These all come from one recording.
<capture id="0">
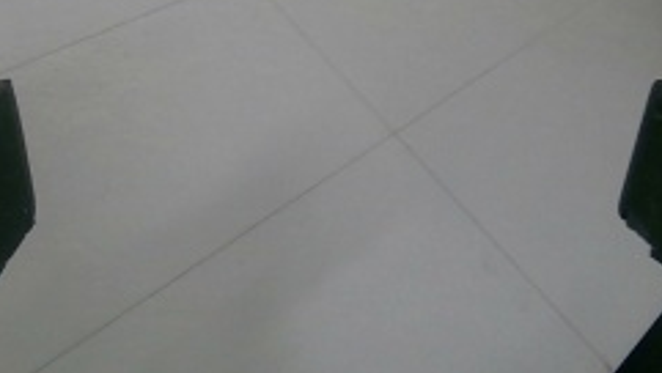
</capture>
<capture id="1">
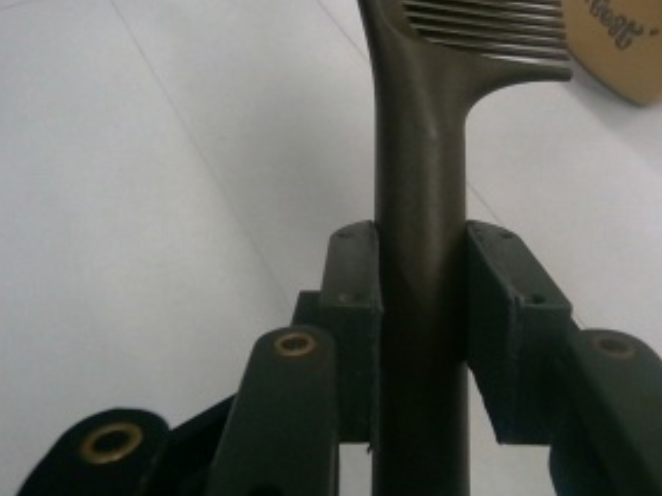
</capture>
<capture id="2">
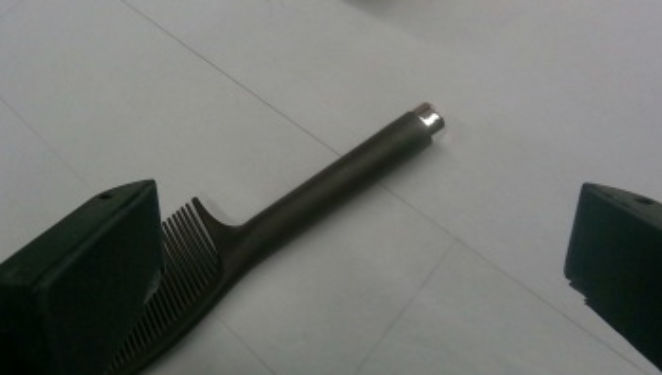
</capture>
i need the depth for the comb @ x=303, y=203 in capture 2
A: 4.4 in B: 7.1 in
B
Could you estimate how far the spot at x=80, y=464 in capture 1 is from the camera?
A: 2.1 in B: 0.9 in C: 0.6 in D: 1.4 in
A
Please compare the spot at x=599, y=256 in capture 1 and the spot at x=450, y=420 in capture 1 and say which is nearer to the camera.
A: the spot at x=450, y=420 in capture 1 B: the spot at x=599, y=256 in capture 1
A
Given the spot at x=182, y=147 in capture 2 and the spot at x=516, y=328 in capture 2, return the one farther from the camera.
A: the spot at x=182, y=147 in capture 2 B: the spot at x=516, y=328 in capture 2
A
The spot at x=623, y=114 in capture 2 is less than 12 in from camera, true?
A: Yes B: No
A
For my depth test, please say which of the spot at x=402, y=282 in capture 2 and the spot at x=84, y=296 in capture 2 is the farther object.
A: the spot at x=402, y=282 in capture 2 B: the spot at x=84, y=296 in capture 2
A
